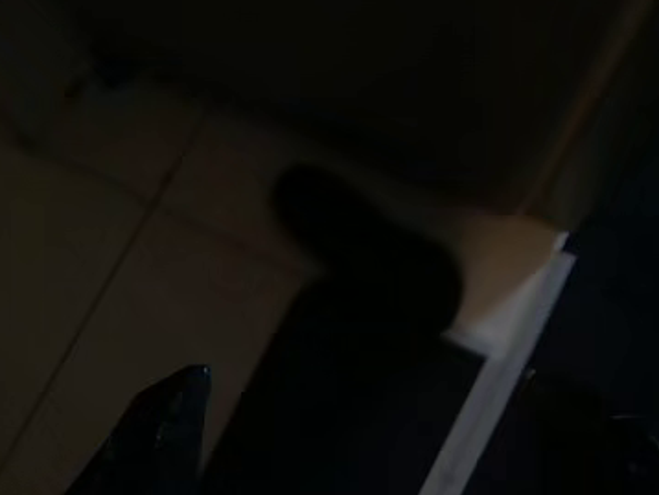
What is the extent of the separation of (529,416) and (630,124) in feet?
1.455

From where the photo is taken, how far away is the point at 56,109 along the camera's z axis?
31.63 inches

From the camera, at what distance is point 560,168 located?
1.923 feet

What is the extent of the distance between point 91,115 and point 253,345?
31.6 cm

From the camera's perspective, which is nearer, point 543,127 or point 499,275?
point 543,127

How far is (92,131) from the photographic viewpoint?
0.798 m

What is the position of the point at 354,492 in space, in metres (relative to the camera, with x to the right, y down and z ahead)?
(0.022, 0.214, 0.642)

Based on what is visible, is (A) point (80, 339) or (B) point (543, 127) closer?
(B) point (543, 127)

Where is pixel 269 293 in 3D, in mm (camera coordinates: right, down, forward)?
(-56, 45, 712)

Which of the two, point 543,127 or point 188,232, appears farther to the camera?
point 188,232

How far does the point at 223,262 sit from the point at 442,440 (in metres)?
0.266

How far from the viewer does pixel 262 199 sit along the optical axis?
748 millimetres

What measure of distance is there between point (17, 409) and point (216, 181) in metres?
0.294

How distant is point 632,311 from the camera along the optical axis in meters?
0.684

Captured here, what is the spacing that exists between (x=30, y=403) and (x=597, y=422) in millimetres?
701

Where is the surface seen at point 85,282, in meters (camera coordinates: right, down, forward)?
(-0.241, 0.035, 0.736)

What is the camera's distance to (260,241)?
2.403 ft

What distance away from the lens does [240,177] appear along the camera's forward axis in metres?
0.759

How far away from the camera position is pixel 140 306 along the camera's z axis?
0.720 m

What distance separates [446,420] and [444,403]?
0.015 metres

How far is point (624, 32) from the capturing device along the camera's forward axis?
43.3cm
